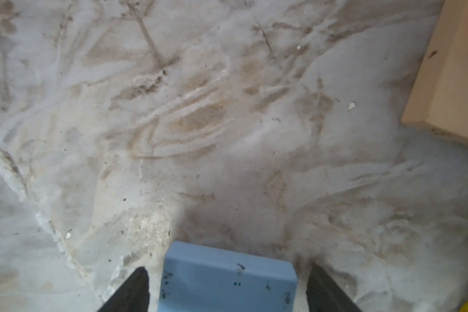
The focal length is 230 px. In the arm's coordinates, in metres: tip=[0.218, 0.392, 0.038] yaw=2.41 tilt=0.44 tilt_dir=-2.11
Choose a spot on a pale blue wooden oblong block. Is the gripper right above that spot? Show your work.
Pale blue wooden oblong block: pixel (225, 295)
Where the gripper would land: (227, 272)
Gap right in the picture ~ -0.001 m
Gap up in the picture ~ -0.010 m
Picture right, in the arm's axes = (cos(yaw), sin(yaw)) = (cos(2.41), sin(2.41)) = (-0.744, 0.668)
Picture up, in the arm's axes = (-sin(yaw), cos(yaw)) = (-0.668, -0.744)
Move = gap right * picture right + gap up * picture up = -0.001 * (-0.744, 0.668) + (-0.010) * (-0.668, -0.744) = (0.007, 0.007) m
New position = tip + move = (0.218, 0.392) + (0.007, 0.007) = (0.225, 0.399) m
Distance to move = sqrt(0.007**2 + 0.007**2) = 0.010 m
Lined up (within 0.02 m)? 0.010 < 0.02, so yes
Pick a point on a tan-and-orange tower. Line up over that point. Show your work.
Tan-and-orange tower: pixel (455, 89)
Where the gripper would land: (227, 272)
Gap right in the picture ~ 0.094 m
Gap up in the picture ~ 0.074 m
Picture right, in the arm's axes = (cos(yaw), sin(yaw)) = (cos(2.41), sin(2.41)) = (-0.744, 0.668)
Picture up, in the arm's axes = (-sin(yaw), cos(yaw)) = (-0.668, -0.744)
Move = gap right * picture right + gap up * picture up = 0.094 * (-0.744, 0.668) + 0.074 * (-0.668, -0.744) = (-0.119, 0.008) m
New position = tip + move = (0.218, 0.392) + (-0.119, 0.008) = (0.099, 0.400) m
Distance to move = sqrt((-0.119)**2 + 0.008**2) = 0.119 m
Lined up already (within 0.02 m)? 0.119 >= 0.02, so no
